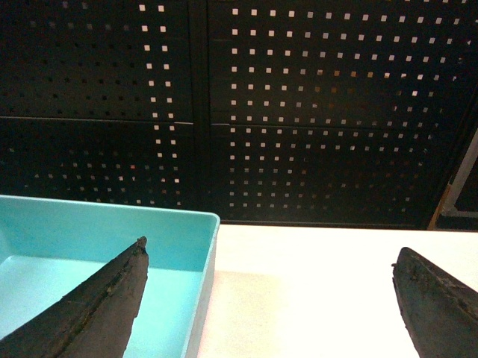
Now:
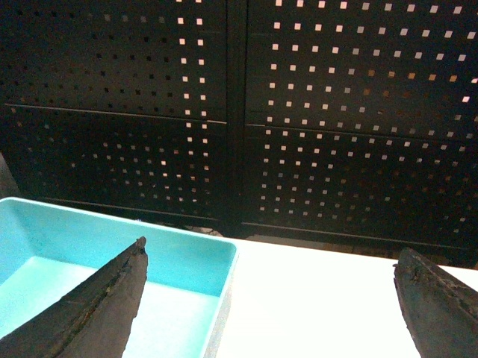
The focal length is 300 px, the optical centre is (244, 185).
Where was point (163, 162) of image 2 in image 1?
[132, 166]
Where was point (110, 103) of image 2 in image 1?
[76, 109]
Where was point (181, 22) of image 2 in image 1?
[145, 29]
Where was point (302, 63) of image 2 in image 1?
[260, 65]
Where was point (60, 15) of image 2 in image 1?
[20, 23]
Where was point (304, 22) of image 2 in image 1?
[258, 29]
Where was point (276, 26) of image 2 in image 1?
[234, 32]
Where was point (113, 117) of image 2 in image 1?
[80, 123]
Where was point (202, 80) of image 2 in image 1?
[167, 83]
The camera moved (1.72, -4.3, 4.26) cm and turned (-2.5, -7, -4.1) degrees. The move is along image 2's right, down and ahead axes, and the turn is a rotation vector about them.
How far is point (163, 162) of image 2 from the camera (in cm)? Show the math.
Match in image 1: (132, 166)
Lens distortion: small
With the camera's turn undone = (132, 166) rotated by (2.5, 7, 4.1) degrees = (174, 147)
Parallax in y = 147 − 162 = -15 px
Pixels from centre = 147 − 185 = -38 px
Depth = (focal length × move down − pixels from centre × move ahead) ÷ parallax = (300 × (-4.3) − (-38) × 4.26) ÷ (-15) = (-1290 − (-161.88)) ÷ (-15) = -1128.12 ÷ (-15) = 75.2 cm
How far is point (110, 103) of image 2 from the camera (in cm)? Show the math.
Match in image 1: (76, 109)
Lens distortion: small
With the camera's turn undone = (76, 109) rotated by (2.5, 7, 4.1) degrees = (125, 90)
Parallax in x = 125 − 110 = 15 px
Pixels from centre = 125 − 244 = -119 px
Depth = (focal length × move right − pixels from centre × move ahead) ÷ parallax = (300 × 1.72 − (-119) × 4.26) ÷ 15 = (516 − (-506.94)) ÷ 15 = 1022.94 ÷ 15 = 68.2 cm
